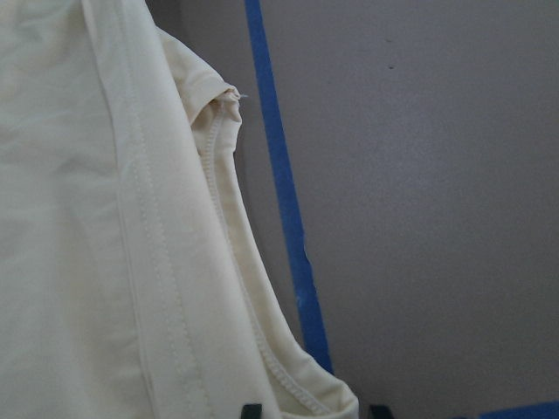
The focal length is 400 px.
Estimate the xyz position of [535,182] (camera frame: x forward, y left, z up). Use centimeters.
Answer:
(19.7, -12.5, 1.3)

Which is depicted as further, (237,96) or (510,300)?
(237,96)

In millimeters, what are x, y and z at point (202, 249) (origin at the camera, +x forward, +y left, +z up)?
(178, 35, -18)

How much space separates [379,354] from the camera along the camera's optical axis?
17.0cm

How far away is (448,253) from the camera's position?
7.33 inches

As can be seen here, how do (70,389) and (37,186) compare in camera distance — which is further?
(37,186)

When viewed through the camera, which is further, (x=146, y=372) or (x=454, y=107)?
(x=454, y=107)

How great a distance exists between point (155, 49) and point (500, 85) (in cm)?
19.6

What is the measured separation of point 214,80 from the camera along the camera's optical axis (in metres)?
0.234

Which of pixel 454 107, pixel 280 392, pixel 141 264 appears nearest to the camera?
pixel 280 392

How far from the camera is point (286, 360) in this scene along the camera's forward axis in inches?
6.57

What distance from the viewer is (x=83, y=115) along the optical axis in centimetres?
24.2

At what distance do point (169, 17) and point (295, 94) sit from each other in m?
0.115

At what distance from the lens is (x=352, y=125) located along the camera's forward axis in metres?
0.223

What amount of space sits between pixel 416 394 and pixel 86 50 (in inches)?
10.79

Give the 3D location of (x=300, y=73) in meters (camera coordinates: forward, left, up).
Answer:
(0.242, -0.012, 0.081)

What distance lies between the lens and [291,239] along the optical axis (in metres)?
0.197

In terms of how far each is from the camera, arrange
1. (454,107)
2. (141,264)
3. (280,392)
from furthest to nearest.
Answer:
(454,107) > (141,264) > (280,392)

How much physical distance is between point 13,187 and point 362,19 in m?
0.229

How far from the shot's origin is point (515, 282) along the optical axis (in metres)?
0.177

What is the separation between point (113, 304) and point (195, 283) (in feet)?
0.144

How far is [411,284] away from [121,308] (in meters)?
0.132

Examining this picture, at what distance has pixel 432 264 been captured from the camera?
18.4 centimetres
